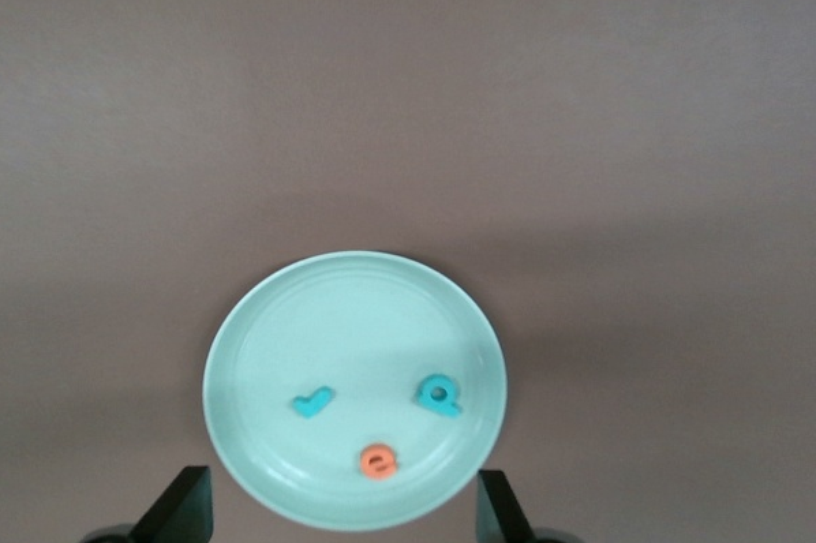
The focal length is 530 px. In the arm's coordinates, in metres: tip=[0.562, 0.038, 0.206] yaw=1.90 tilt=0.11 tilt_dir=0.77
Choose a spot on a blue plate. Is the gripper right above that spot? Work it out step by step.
Blue plate: at (354, 354)
Spot straight below the gripper: (349, 322)
Error right in the image ≈ 0.002 m
Error up in the image ≈ -0.022 m
Image right, in the arm's axes = (cos(yaw), sin(yaw)) = (cos(1.90), sin(1.90)) = (-0.323, 0.946)
Image up, in the arm's axes = (-sin(yaw), cos(yaw)) = (-0.946, -0.323)
Move = error right · image right + error up · image up = 0.002 · (-0.323, 0.946) + (-0.022) · (-0.946, -0.323) = (0.020, 0.009) m
New position = tip + move = (0.562, 0.038) + (0.020, 0.009) = (0.582, 0.047) m
Distance to move = √(0.020² + 0.009²) = 0.022 m
Lined up (within 0.02 m)? 0.022 ≥ 0.02, so no
